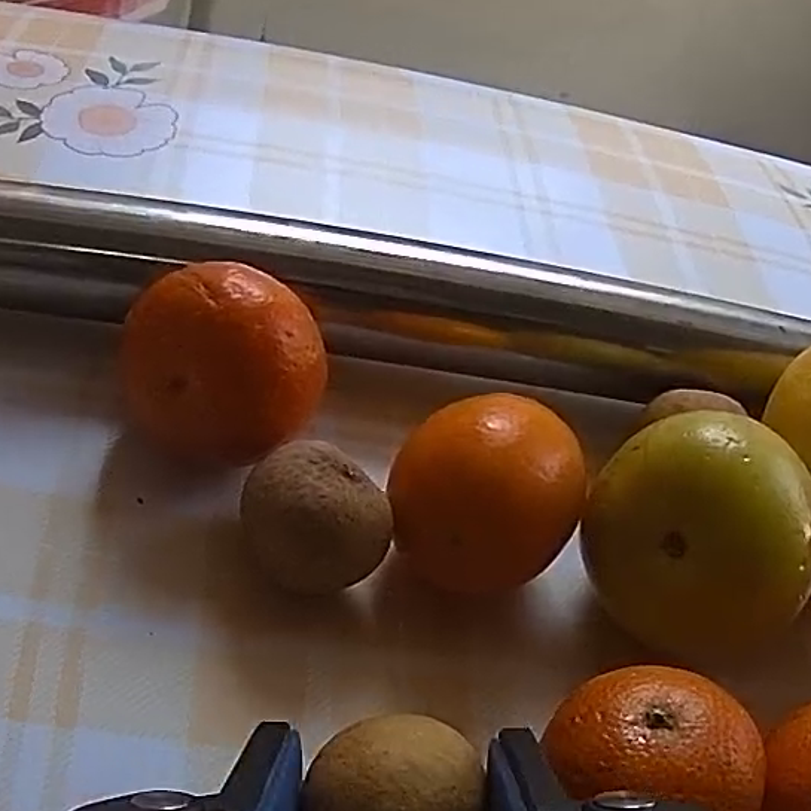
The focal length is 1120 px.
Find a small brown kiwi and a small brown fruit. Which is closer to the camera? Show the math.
Small brown kiwi: pixel (313, 512), depth ≈ 18.8 cm
Small brown fruit: pixel (395, 787), depth ≈ 13.7 cm
Depths: 13.7 < 18.8
Closer to the camera: small brown fruit
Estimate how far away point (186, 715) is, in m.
0.178
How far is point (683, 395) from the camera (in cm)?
23.1
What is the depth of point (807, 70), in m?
1.322
